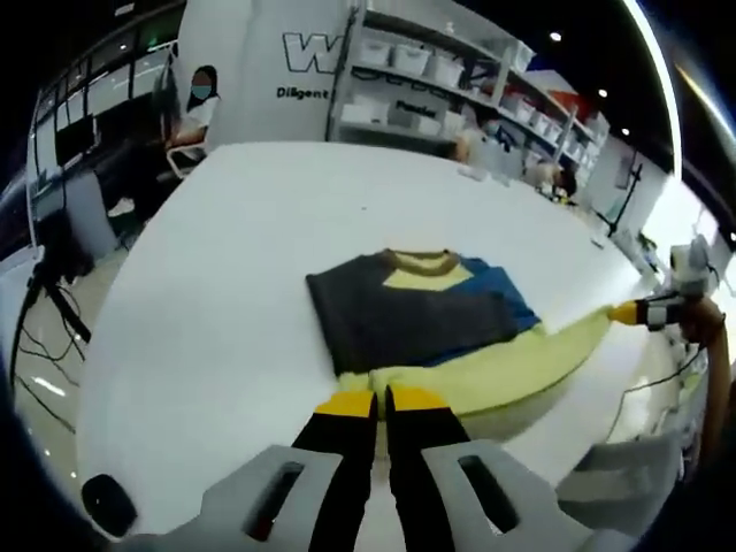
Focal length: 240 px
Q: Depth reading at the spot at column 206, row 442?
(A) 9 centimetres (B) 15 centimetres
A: (B)
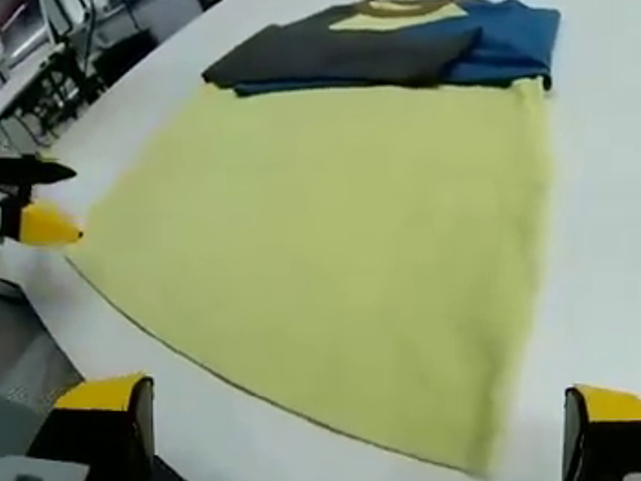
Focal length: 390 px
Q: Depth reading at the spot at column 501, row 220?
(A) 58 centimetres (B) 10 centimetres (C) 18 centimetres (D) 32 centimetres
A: (C)
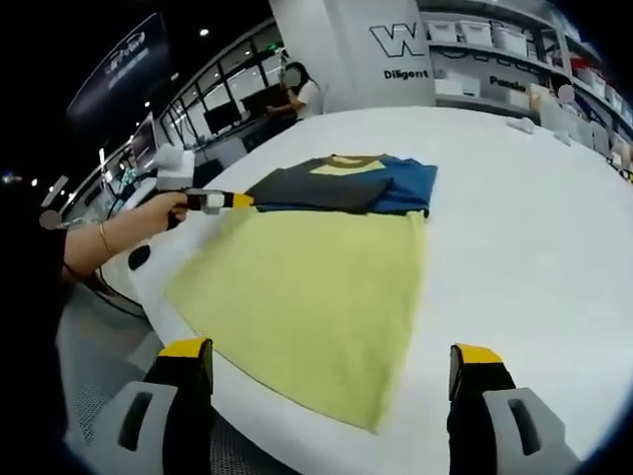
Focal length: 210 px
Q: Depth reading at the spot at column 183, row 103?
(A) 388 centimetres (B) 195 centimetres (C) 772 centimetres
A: (A)
